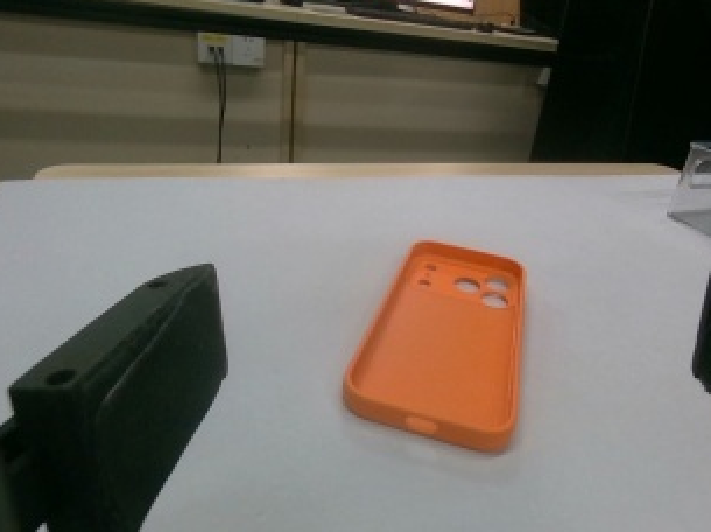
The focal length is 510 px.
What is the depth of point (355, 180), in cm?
45.6
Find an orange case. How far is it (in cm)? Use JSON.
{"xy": [432, 379], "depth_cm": 23.7}
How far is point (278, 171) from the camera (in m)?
0.51
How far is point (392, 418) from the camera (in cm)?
20.7
